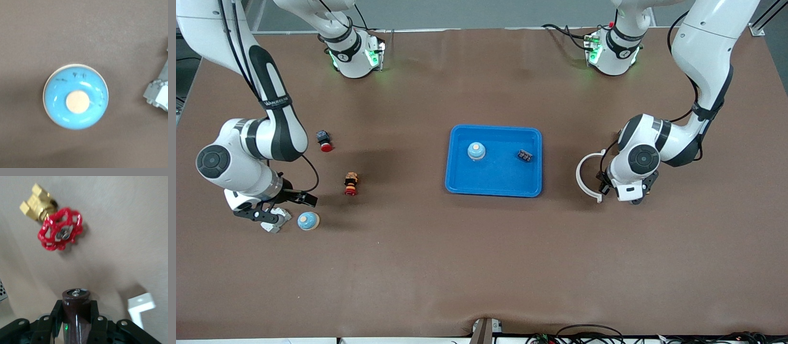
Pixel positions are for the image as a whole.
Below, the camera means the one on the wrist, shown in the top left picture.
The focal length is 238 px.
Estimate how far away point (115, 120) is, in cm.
24.6
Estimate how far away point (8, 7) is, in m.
0.228
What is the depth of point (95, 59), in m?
0.238
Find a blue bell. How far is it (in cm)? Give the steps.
Position in the image: (76, 97)
Edges: (43, 97), (108, 97)
Span in the image = 108 - 43 = 65 px
Real span ≈ 5.9 cm
Distance = focal length * real span / span in the image = 238 * 5.9 / 65 = 21.6 cm
